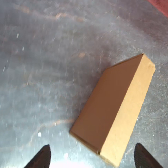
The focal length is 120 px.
What's the approach-axis offset to the box at (113, 109) from the fingertips? A rough figure will do.
Roughly 11cm
Can you confirm the jaws are lined up with the box at (113, 109) to within 3cm?
No
